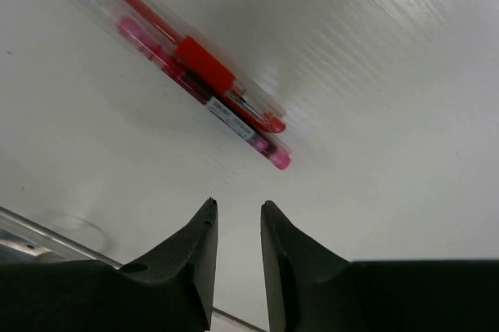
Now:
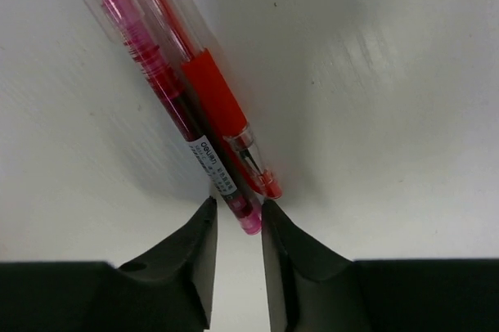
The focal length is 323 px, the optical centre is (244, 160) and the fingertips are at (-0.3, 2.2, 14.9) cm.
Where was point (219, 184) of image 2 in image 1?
[239, 131]
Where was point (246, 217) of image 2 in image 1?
[273, 155]
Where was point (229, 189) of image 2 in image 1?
[248, 134]
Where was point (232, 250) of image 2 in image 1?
[269, 186]
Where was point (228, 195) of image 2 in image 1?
[250, 138]
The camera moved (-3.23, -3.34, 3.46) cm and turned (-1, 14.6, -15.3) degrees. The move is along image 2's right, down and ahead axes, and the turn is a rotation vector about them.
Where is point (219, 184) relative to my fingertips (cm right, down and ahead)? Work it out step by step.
Match in image 1: (239, 131)
Lens distortion: small
Corrected for the turn = (239, 131) rotated by (1, -14.6, 15.3) degrees = (165, 113)
Parallax in y = 113 - 184 = -71 px
Pixels from centre = 113 - 160 = -47 px
Depth = (focal length · move down - pixels from centre · move ahead) / parallax = (323 · (-3.34) - (-47) · 3.46) / (-71) = (-1078.82 - (-162.62)) / (-71) = -916.2 / (-71) = 12.9 cm
Right of the camera = (x - centre x) · depth / focal length = (219 - 244) · 12.9 / 323 = -1.0 cm
Down from the camera = (y - centre y) · depth / focal length = (184 - 160) · 12.9 / 323 = 1.0 cm
From the fingertips = (right, down, depth) - fingertips = (-1.0, 1.0, 12.9) - (-0.3, 2.2, 14.9) = (-0.7, -1.2, -2.0) cm
Between the fingers? no
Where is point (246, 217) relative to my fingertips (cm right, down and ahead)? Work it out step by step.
Match in image 1: (273, 155)
Lens distortion: small
Corrected for the turn = (273, 155) rotated by (1, -14.6, 15.3) degrees = (192, 146)
Parallax in y = 146 - 217 = -71 px
Pixels from centre = 146 - 160 = -14 px
Depth = (focal length · move down - pixels from centre · move ahead) / parallax = (323 · (-3.34) - (-14) · 3.46) / (-71) = (-1078.82 - (-48.44)) / (-71) = -1030.38 / (-71) = 14.5 cm
Right of the camera = (x - centre x) · depth / focal length = (246 - 244) · 14.5 / 323 = 0.1 cm
Down from the camera = (y - centre y) · depth / focal length = (217 - 160) · 14.5 / 323 = 2.6 cm
From the fingertips = (right, down, depth) - fingertips = (0.1, 2.6, 14.5) - (-0.3, 2.2, 14.9) = (0.4, 0.4, -0.4) cm
Between the fingers? yes
